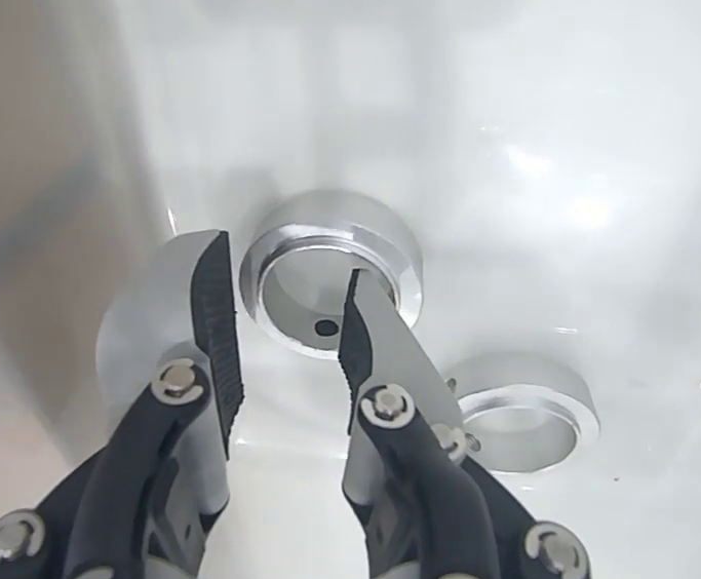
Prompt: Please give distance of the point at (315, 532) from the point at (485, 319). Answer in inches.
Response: 5.9

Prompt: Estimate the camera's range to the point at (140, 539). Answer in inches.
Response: 2.5

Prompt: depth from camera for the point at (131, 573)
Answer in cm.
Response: 6.0

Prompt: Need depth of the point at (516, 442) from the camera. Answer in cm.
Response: 17.2

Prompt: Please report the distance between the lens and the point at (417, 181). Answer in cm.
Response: 12.4

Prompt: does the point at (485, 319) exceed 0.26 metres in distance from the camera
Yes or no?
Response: no

